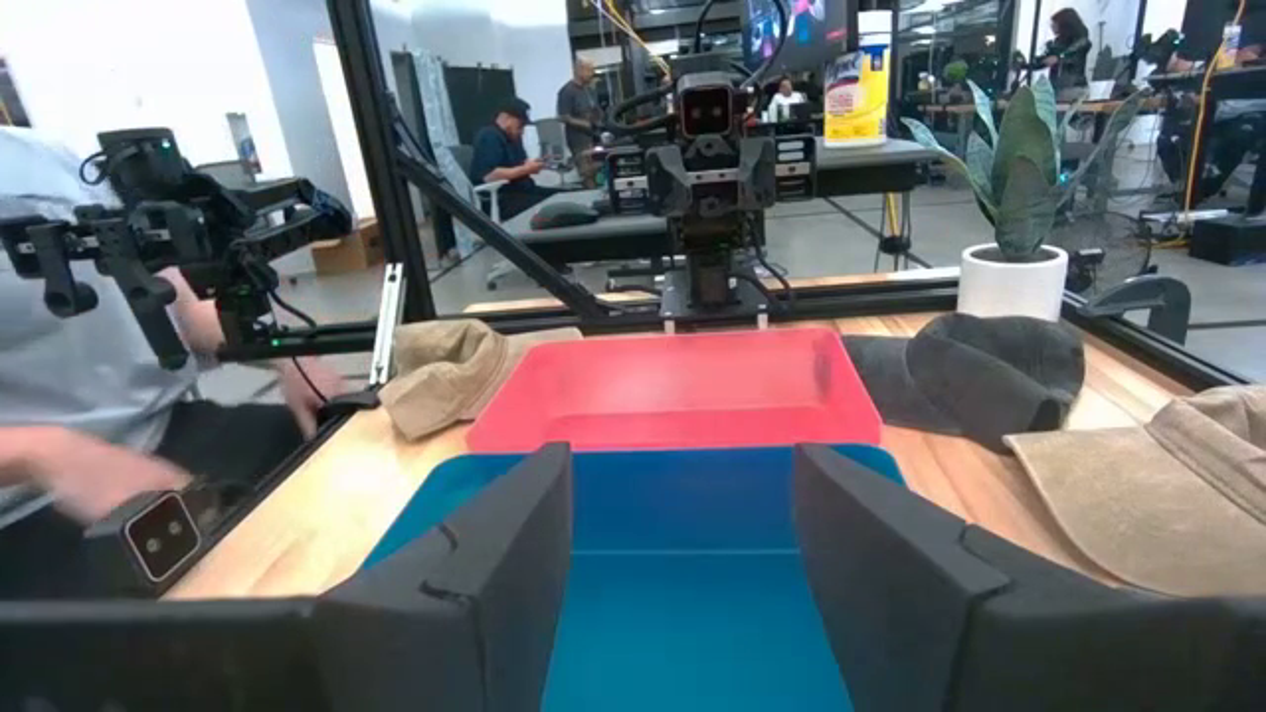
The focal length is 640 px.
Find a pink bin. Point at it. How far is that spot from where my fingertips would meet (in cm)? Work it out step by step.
Where the fingertips would meet: pixel (691, 468), depth ≈ 10.9 cm
Pink bin: pixel (732, 388), depth ≈ 54.2 cm
Forward = object depth - fingertip depth = 54.2 - 10.9 = 43.3 cm
Right of the fingertips ≈ 7.7 cm
Down from the fingertips ≈ 0.6 cm
Straight-line distance = √(forward² + right² + down²) = √(43.3² + 7.7² + 0.6²) = 44.0 cm
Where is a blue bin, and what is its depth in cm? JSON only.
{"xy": [693, 633], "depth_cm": 32.4}
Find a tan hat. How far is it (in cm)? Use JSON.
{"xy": [459, 358], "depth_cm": 64.8}
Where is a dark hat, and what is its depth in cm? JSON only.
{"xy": [978, 378], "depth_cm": 46.3}
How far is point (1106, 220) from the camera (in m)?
3.257
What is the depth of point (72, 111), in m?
3.669
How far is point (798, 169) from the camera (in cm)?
56.1
